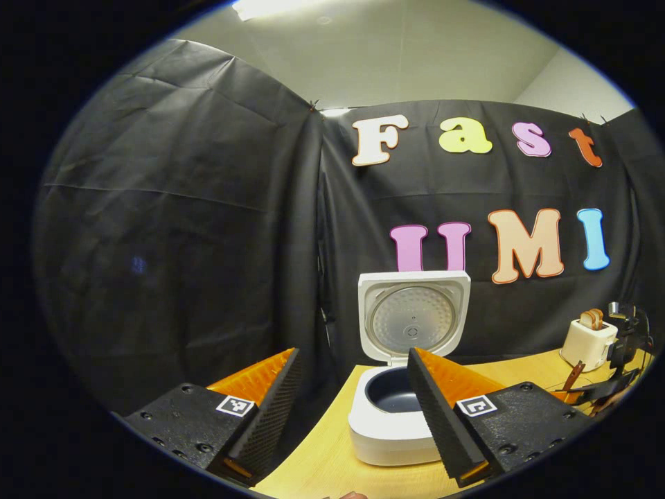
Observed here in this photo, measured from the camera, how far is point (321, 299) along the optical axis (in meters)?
0.966

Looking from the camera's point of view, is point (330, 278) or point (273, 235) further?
point (330, 278)

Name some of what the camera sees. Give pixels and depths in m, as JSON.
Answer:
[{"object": "white rice cooker", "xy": [402, 409], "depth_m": 0.366}]

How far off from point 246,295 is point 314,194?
22.49 inches

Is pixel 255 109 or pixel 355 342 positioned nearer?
pixel 255 109

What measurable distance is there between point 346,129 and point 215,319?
1162 millimetres

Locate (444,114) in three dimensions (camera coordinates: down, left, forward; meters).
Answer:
(-0.769, -0.527, 0.793)

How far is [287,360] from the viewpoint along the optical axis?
0.408ft

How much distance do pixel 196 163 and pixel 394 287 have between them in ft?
1.943

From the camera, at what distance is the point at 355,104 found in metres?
1.072

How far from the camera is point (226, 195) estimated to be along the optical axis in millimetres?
555

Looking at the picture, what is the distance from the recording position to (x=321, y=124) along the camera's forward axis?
107.9 cm

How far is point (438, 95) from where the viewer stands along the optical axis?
84.7cm

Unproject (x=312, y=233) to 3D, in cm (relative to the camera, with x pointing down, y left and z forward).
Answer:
(-7.4, 8.6, 91.7)

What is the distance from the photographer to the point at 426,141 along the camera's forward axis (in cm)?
83.3

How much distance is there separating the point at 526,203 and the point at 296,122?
3.553 feet

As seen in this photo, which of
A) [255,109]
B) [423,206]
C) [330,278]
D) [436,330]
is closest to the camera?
[436,330]

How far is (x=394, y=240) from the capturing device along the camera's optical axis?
2.824 ft
